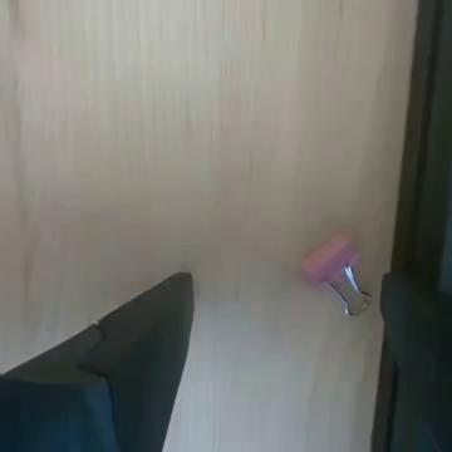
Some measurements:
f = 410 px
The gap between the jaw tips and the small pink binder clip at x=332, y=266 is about 1.6 centimetres.
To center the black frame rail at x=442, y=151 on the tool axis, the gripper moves 4.2 centimetres right and 3.7 centimetres up.
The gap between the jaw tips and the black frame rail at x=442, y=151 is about 5.6 centimetres.
